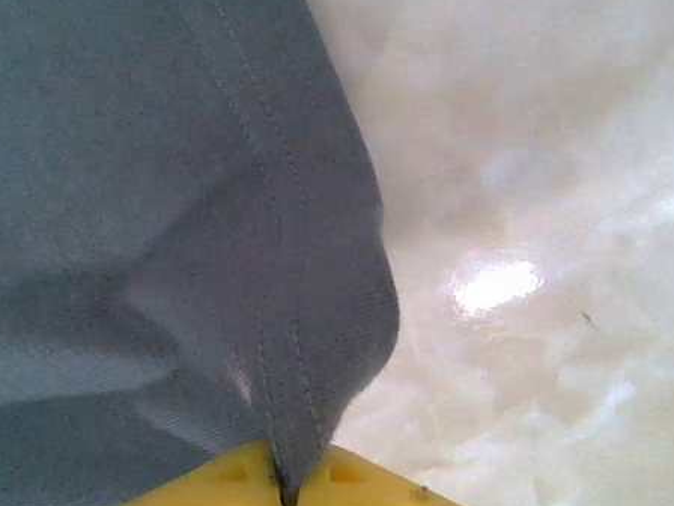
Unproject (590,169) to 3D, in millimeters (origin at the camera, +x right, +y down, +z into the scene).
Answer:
(51, -17, 125)

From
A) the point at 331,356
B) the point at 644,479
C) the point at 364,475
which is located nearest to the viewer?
the point at 364,475

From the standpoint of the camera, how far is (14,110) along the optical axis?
0.111 meters

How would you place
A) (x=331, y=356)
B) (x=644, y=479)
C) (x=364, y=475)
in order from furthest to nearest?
(x=644, y=479) → (x=331, y=356) → (x=364, y=475)

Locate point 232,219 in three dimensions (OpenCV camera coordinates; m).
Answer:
(-0.021, -0.007, 0.118)

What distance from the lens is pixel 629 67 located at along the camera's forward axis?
0.119m

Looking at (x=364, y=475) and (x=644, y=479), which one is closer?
(x=364, y=475)

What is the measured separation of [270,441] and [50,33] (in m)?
0.085

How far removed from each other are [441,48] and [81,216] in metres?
0.079

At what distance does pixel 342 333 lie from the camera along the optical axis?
0.117 meters

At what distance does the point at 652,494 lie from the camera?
151 mm

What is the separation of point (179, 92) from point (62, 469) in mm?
92

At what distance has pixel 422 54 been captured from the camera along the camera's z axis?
11.6cm

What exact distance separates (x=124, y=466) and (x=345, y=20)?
0.110 m

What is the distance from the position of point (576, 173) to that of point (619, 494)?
0.271ft

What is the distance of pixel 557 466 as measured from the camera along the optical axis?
147 mm

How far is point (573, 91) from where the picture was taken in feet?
0.392

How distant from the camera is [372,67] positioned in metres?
0.116

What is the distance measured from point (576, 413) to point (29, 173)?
0.435 feet

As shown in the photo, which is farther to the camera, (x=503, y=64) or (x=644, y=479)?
(x=644, y=479)

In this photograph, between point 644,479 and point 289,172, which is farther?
point 644,479

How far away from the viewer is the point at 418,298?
5.19 inches

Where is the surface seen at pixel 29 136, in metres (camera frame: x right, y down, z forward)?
(-0.061, -0.023, 0.112)
